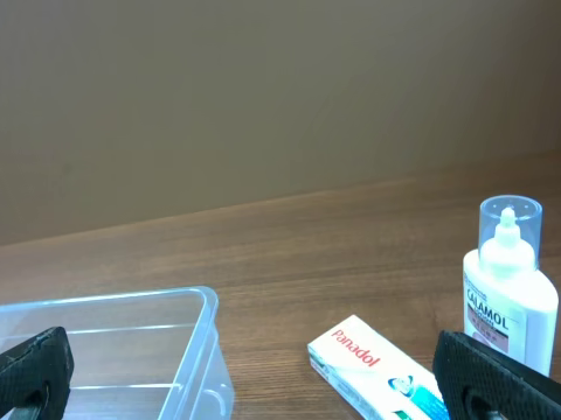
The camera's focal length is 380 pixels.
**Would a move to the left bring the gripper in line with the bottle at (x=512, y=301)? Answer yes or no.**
No.

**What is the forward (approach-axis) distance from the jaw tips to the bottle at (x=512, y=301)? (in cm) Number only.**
10.0

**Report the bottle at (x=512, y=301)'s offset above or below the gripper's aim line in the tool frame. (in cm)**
6.5 down

